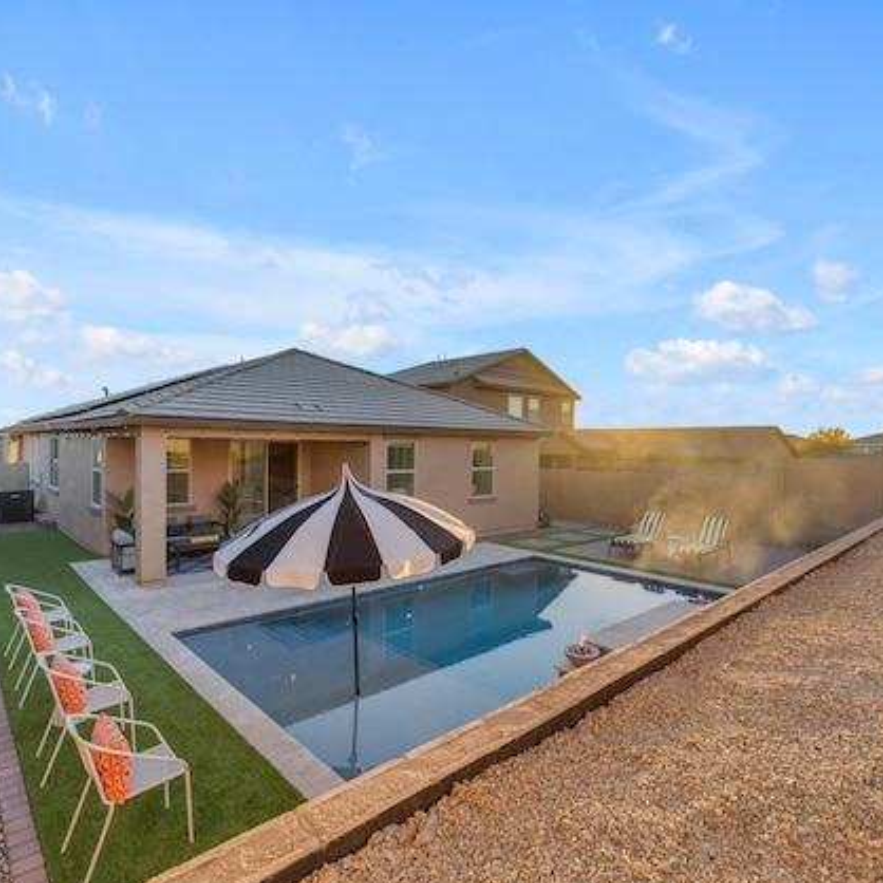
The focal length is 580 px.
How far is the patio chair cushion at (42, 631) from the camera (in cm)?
539.8
